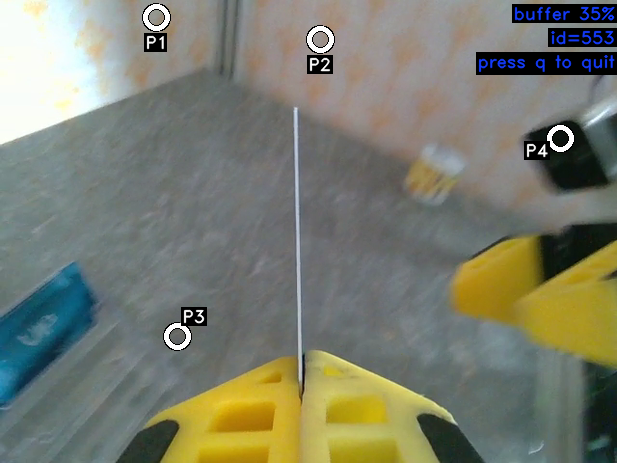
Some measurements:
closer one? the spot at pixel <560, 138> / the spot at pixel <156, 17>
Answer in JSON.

{"answer": "spot at pixel <560, 138>"}

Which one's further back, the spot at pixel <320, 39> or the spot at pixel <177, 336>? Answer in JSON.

{"answer": "spot at pixel <320, 39>"}

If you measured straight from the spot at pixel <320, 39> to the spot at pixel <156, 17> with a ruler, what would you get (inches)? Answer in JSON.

{"answer_in": 10.9}

